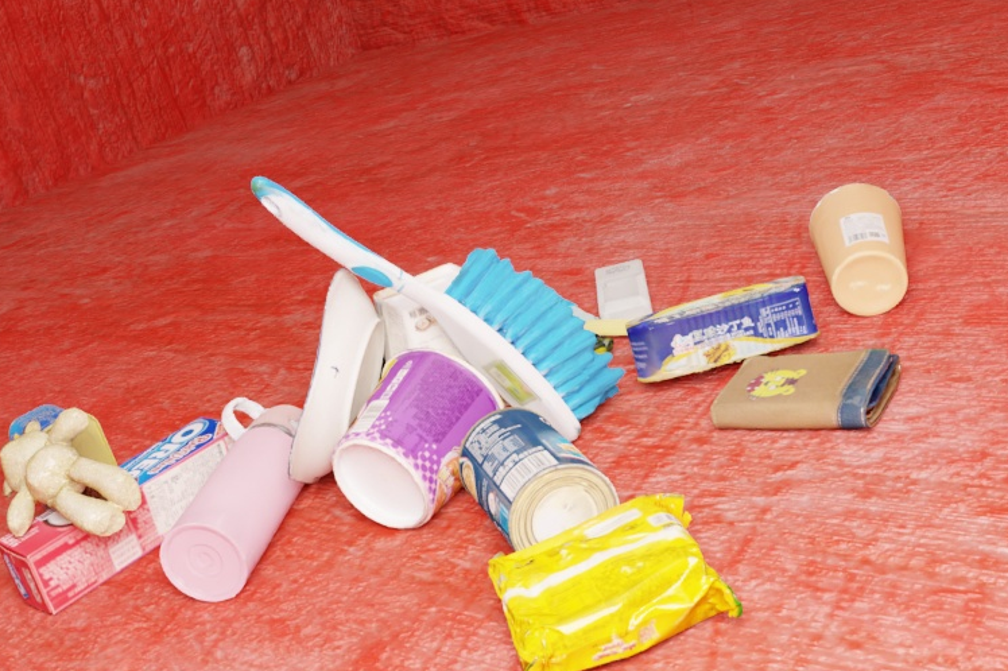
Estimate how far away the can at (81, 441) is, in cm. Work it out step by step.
Edge pixels: (1, 457), (102, 428)
Physical size parallel to the image plane ~ 9.1 cm
Apparent size = sqrt((102 - 1)**2 + (457 - 428)**2) = 105 px
Focal length ~ 1240 px
Depth = focal length * physical size / apparent size = 1240 * 9.1 / 105 = 107.5 cm
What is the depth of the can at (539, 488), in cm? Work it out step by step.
Edge pixels: (485, 416), (573, 526)
Physical size parallel to the image plane ~ 9.3 cm
Apparent size = sqrt((573 - 485)**2 + (526 - 416)**2) = 141 px
Depth = focal length * physical size / apparent size = 1240 * 9.3 / 141 = 81.8 cm
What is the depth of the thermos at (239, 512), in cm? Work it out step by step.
Edge pixels: (285, 404), (194, 599)
Physical size parallel to the image plane ~ 16.4 cm
Apparent size = sqrt((285 - 194)**2 + (599 - 404)**2) = 215 px
Depth = focal length * physical size / apparent size = 1240 * 16.4 / 215 = 94.6 cm
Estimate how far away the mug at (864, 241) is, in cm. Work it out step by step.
Edge pixels: (858, 183), (859, 315)
Physical size parallel to the image plane ~ 11.2 cm
Apparent size = sqrt((859 - 858)**2 + (315 - 183)**2) = 132 px
Depth = focal length * physical size / apparent size = 1240 * 11.2 / 132 = 105.2 cm
